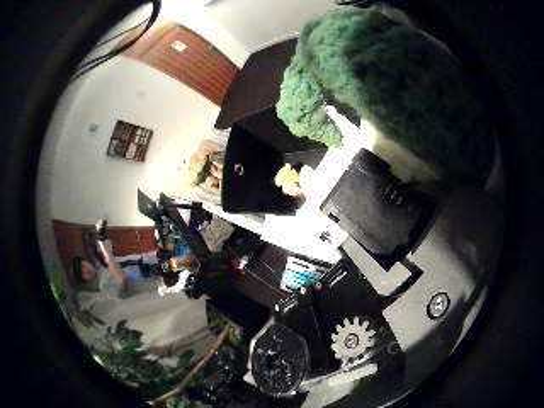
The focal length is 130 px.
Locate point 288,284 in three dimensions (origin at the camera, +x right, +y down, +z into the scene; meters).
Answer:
(0.089, 0.397, 0.542)

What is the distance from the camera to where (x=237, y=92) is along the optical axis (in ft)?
6.635

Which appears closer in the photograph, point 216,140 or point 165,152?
point 216,140

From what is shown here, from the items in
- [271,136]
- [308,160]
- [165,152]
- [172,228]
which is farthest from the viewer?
[165,152]

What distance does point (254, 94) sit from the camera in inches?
69.70

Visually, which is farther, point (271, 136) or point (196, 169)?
point (196, 169)

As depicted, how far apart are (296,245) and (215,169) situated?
2.624 ft

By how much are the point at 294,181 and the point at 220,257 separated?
717mm

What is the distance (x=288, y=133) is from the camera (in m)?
0.399

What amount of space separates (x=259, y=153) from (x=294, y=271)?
52.4 cm

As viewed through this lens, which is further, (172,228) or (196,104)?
(196,104)

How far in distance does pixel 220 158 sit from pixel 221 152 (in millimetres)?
79

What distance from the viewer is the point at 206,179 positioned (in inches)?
36.28

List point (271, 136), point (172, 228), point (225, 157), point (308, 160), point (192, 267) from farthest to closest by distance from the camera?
1. point (172, 228)
2. point (192, 267)
3. point (308, 160)
4. point (271, 136)
5. point (225, 157)

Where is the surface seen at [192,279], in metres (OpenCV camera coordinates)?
(-0.476, 0.489, 0.646)

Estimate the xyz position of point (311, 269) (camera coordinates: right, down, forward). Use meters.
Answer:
(0.184, 0.294, 0.500)

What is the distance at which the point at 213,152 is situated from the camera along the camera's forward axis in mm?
897

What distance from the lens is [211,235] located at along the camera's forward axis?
1333 millimetres

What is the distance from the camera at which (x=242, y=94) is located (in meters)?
1.925

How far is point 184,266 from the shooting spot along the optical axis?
0.628m

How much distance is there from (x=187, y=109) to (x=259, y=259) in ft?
9.006

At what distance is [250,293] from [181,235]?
47.12 inches

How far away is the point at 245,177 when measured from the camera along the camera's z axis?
1.321 ft
